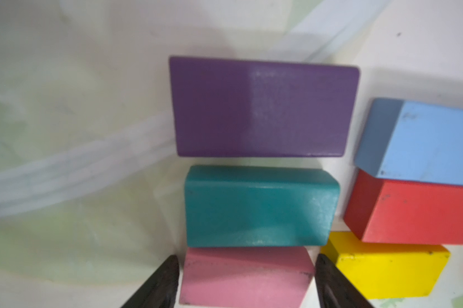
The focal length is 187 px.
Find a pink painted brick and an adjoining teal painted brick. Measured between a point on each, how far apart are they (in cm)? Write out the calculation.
Pink painted brick: at (242, 283), depth ~ 8.5 cm
Adjoining teal painted brick: at (258, 207), depth ~ 7.4 cm
Gap in the image plane ~ 3.6 cm
Depth gap = 8.5 - 7.4 = 1.1 cm
Total distance = sqrt(gap in the image plane**2 + depth gap**2) = sqrt(3.6**2 + 1.1**2) = 3.8 cm
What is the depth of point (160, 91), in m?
0.070
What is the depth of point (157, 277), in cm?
7.8
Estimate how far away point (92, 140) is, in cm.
7.4
